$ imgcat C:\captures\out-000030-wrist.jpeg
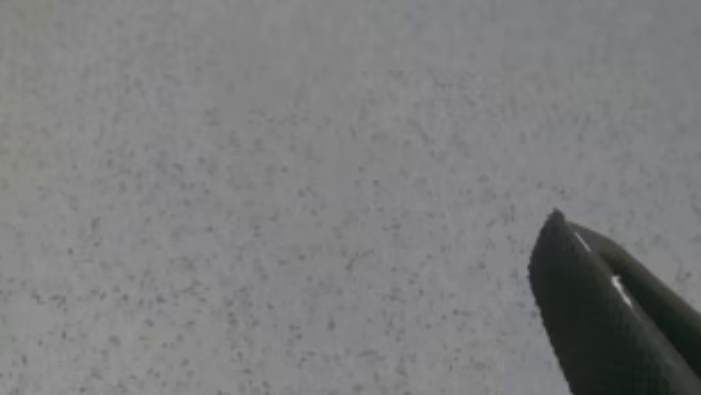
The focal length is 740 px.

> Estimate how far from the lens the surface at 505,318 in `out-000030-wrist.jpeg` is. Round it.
14 inches
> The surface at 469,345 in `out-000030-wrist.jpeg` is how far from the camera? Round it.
13 inches
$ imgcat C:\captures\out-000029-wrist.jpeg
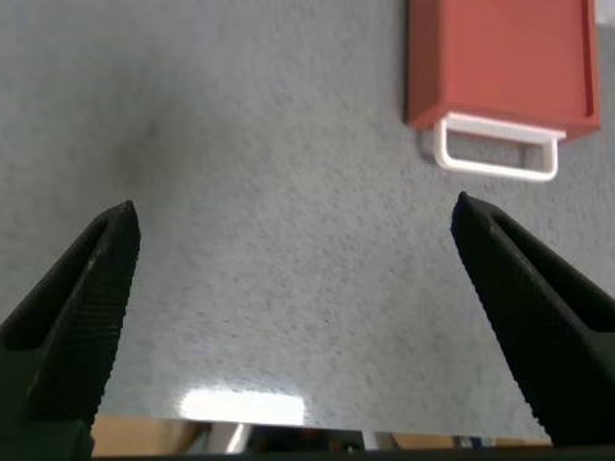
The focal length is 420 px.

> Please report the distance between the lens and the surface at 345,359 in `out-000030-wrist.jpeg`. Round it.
12 inches
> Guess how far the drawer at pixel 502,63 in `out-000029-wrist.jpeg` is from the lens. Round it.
18 inches
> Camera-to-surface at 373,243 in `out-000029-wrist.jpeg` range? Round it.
19 inches
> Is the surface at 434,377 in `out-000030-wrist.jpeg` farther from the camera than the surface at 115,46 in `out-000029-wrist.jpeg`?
no
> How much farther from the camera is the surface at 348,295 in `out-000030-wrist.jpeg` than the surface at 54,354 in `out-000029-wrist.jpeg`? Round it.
11 inches
